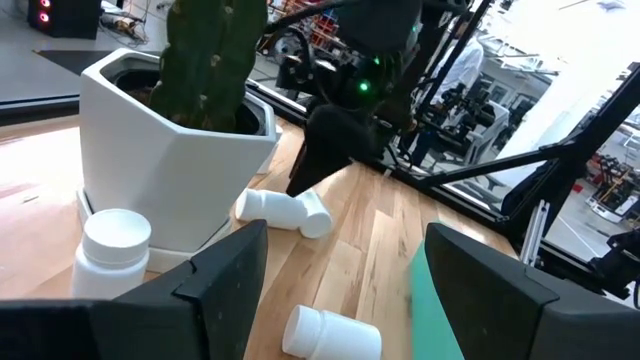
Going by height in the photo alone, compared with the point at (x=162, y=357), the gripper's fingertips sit higher.
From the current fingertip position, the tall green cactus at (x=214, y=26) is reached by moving 8 cm left, 8 cm up and 13 cm forward.
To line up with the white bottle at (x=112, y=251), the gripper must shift left.
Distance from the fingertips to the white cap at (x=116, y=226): 16 cm.
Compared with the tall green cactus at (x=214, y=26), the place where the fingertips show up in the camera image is lower.
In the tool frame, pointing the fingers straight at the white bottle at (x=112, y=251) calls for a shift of 13 cm left and 4 cm down.
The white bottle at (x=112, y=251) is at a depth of 18 cm.
